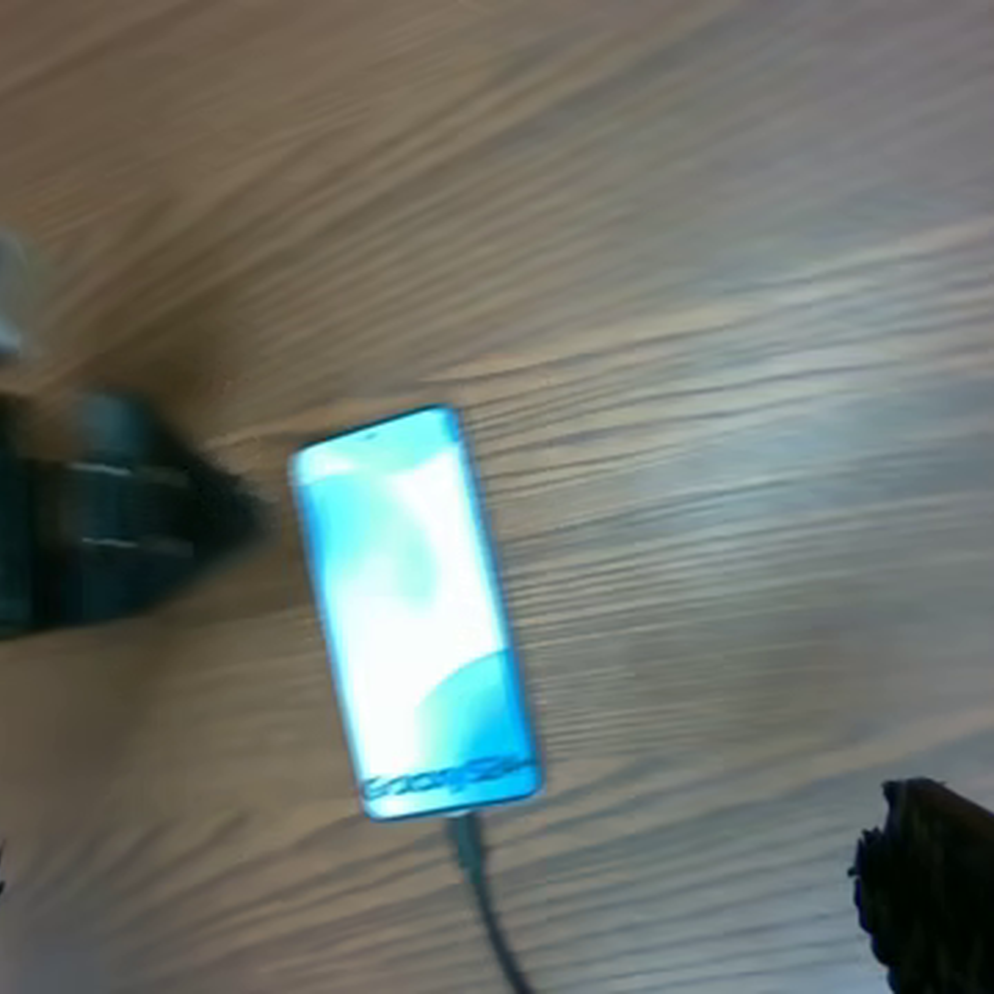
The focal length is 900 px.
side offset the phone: left by 1.2 cm
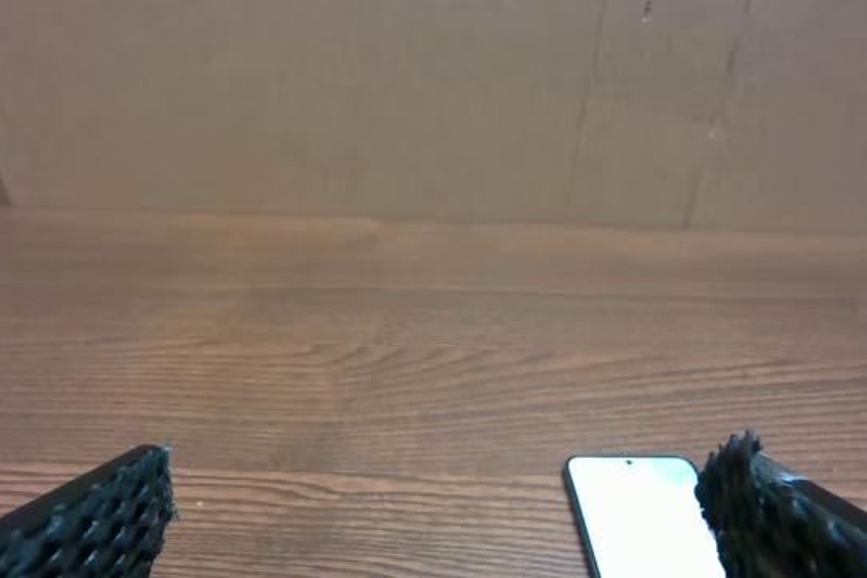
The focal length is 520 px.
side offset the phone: right by 11.6 cm
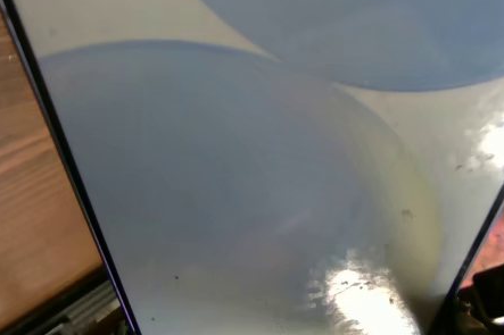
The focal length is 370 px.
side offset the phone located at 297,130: right by 0.5 cm
